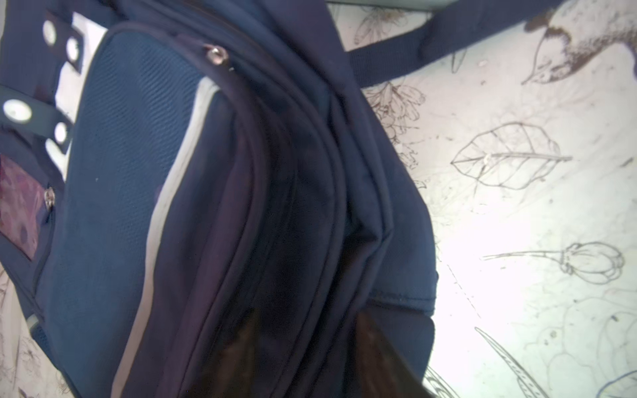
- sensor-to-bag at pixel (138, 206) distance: 4.8 in.
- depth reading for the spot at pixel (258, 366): 3.3 in.
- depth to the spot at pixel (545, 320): 4.5 in.
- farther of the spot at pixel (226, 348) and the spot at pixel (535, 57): The spot at pixel (535, 57).
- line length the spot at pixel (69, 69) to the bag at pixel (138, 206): 4.6 in.
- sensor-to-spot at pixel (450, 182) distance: 5.1 in.
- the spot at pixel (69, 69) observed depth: 6.0 in.
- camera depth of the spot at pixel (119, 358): 5.4 in.
